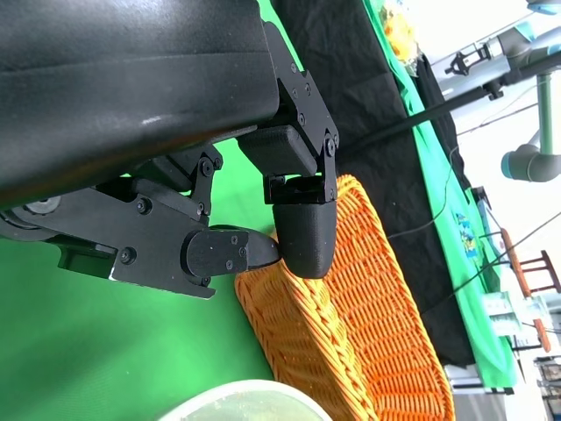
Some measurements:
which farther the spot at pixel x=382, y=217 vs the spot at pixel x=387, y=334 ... the spot at pixel x=382, y=217
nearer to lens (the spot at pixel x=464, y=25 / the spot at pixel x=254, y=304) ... the spot at pixel x=254, y=304
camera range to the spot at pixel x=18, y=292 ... 16 cm
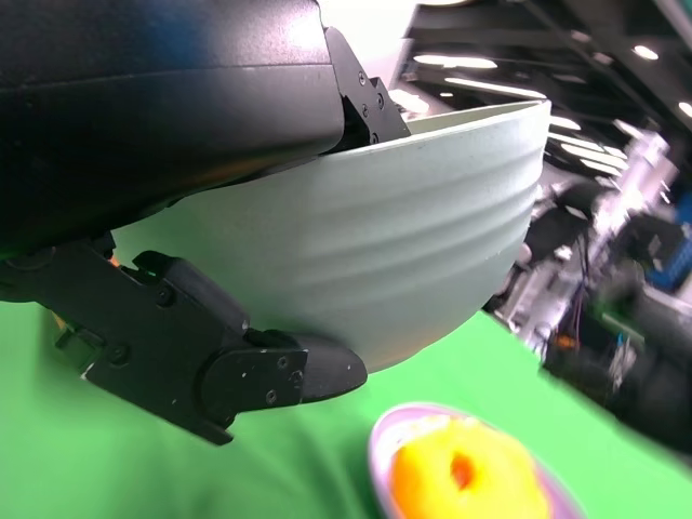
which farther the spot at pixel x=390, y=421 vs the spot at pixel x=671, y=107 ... the spot at pixel x=671, y=107
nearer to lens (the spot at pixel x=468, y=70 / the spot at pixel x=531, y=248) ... the spot at pixel x=531, y=248
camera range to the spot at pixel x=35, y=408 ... 27 cm
